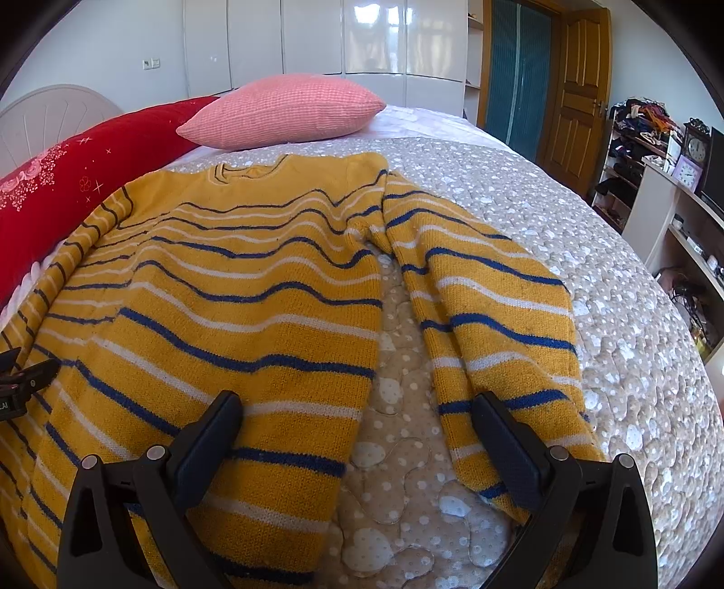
Pixel [493, 211] and pixel [465, 215] differ in depth, and the closer of them is pixel [465, 215].
Pixel [124, 243] appears at a camera distance of 22 cm.
Compared with pixel [443, 505], pixel [189, 193] is farther from the lens by 21 cm.
Depth-wise, of pixel [130, 379] and pixel [350, 275], the nearer is pixel [130, 379].
Between pixel [493, 211] and pixel [130, 379], the distance is 31 cm.
